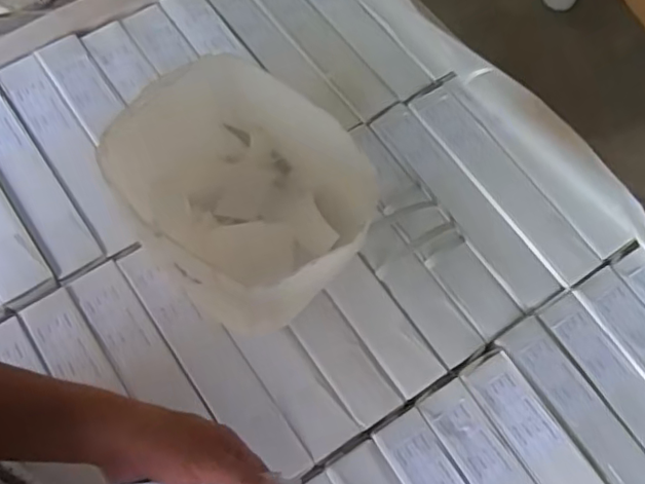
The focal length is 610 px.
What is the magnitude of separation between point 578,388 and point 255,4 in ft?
2.14

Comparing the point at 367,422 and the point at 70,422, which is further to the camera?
the point at 367,422

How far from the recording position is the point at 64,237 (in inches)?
28.28

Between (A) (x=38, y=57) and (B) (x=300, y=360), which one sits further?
(A) (x=38, y=57)

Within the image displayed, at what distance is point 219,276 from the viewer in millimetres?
522

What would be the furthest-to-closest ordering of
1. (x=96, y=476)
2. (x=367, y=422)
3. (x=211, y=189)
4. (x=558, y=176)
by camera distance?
(x=558, y=176) → (x=211, y=189) → (x=367, y=422) → (x=96, y=476)

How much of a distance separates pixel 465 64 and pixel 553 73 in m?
1.31

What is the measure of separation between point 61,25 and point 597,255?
0.78m

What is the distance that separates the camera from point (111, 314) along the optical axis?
0.68m

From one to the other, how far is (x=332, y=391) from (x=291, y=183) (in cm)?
24.4

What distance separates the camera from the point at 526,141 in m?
0.82

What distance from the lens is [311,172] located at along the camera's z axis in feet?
2.36

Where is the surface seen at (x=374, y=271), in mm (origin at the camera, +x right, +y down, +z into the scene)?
(60, 36, 708)

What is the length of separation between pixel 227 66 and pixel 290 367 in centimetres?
32.1

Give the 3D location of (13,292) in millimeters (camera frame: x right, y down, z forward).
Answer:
(-348, 58, 686)

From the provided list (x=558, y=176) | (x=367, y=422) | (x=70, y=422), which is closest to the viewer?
(x=70, y=422)

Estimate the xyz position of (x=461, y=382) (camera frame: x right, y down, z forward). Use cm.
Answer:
(15.2, 15.5, 65.9)

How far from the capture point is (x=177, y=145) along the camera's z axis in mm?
686

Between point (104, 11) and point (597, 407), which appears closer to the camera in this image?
point (597, 407)

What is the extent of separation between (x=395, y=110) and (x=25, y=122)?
477 millimetres

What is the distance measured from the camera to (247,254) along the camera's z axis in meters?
0.62

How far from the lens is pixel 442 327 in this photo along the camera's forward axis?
693 millimetres

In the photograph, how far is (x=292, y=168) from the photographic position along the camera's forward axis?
0.73 meters
